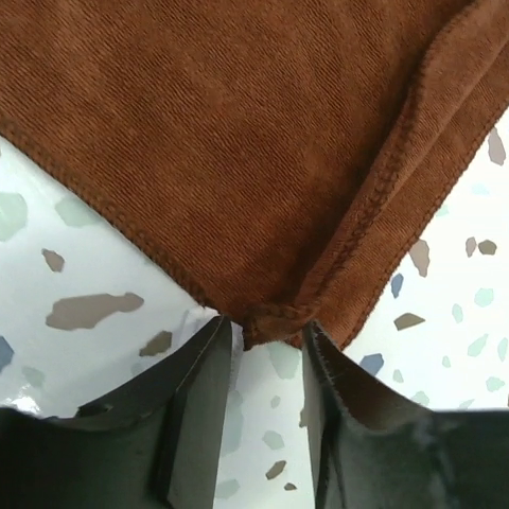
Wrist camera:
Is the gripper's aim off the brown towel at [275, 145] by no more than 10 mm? nope
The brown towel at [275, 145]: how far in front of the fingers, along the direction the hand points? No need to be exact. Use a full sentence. The fingertips would come level with the brown towel at [275, 145] after a forward move of 6 cm.
